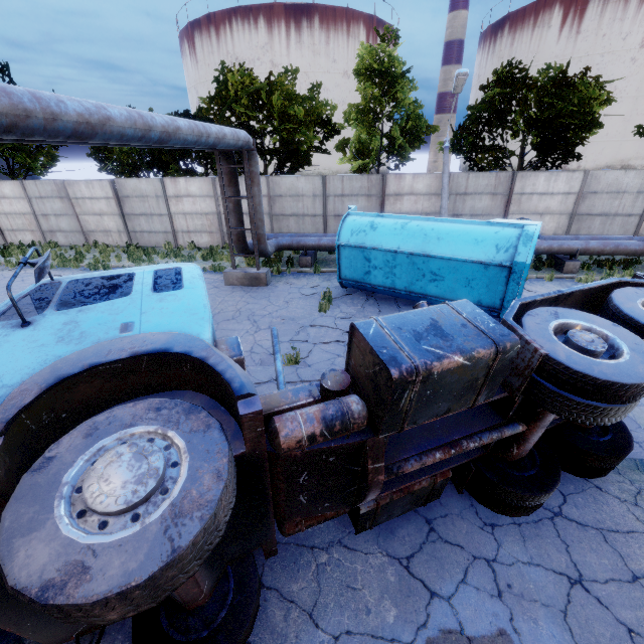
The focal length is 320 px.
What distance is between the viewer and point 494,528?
4340 millimetres

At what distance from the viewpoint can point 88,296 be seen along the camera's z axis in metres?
4.25

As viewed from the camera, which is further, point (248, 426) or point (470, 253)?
point (470, 253)

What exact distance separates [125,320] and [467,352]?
323cm

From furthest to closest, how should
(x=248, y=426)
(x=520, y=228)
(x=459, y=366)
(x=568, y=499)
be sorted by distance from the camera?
(x=520, y=228) > (x=568, y=499) > (x=459, y=366) > (x=248, y=426)

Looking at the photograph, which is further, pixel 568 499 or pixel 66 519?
pixel 568 499

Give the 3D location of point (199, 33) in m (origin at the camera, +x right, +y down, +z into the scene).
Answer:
(-25.77, -60.77, 67.88)

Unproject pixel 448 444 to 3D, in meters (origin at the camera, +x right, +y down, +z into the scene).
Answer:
(1.49, 1.44, 3.80)

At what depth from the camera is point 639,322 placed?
3.73 meters

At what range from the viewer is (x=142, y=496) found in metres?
1.90

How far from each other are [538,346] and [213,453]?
313 cm

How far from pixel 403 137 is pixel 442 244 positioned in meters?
13.6

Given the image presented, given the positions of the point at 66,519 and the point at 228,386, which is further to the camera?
the point at 228,386

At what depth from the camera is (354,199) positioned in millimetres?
15977

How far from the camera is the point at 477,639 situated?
132 inches

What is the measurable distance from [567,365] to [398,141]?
1928cm

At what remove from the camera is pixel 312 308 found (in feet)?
35.2

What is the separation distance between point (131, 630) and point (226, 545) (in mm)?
1486

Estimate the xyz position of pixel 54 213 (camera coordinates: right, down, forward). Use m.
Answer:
(-15.67, -6.35, 18.89)

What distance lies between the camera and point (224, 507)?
2.02 metres

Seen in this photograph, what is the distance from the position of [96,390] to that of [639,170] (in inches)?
803

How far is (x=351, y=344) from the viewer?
329 cm

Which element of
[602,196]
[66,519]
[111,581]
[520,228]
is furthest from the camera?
[602,196]
